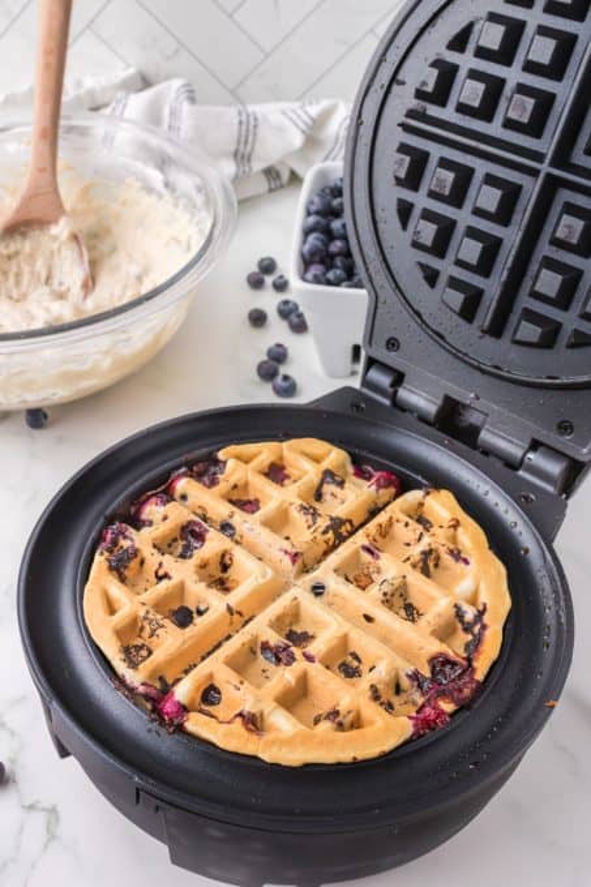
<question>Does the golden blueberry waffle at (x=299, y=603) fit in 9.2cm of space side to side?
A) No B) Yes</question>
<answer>A</answer>
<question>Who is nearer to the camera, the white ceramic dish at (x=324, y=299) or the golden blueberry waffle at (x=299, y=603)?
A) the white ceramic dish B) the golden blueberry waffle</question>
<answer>B</answer>
